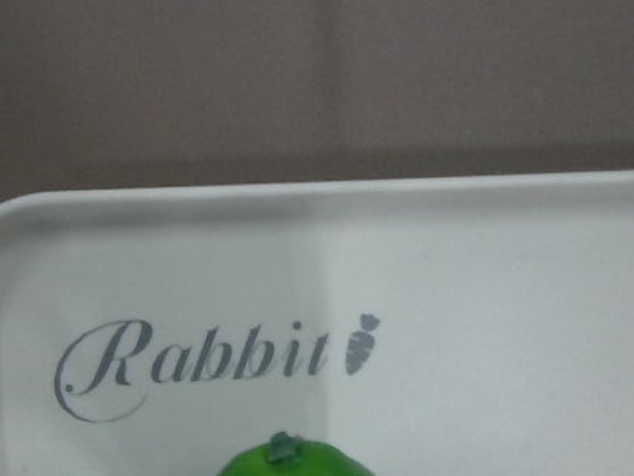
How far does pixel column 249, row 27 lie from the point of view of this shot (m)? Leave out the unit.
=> 0.180
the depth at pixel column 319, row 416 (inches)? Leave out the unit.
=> 7.5
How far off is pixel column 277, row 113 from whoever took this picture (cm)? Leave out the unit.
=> 18.3
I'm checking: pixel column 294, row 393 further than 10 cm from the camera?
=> yes
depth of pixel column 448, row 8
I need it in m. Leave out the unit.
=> 0.187
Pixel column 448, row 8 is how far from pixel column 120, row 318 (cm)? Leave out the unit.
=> 12.1
